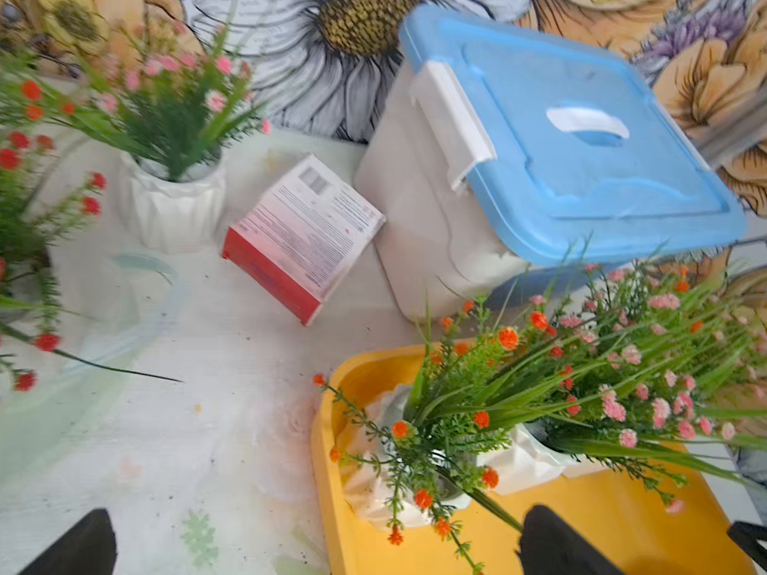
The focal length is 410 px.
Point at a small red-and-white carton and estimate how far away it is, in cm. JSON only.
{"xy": [301, 238], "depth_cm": 37.6}
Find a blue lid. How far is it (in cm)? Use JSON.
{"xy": [613, 184], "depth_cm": 34.1}
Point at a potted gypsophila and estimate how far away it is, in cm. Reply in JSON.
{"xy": [596, 384], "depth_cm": 26.4}
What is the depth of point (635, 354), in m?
0.259
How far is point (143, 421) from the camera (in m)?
0.304
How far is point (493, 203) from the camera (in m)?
0.280
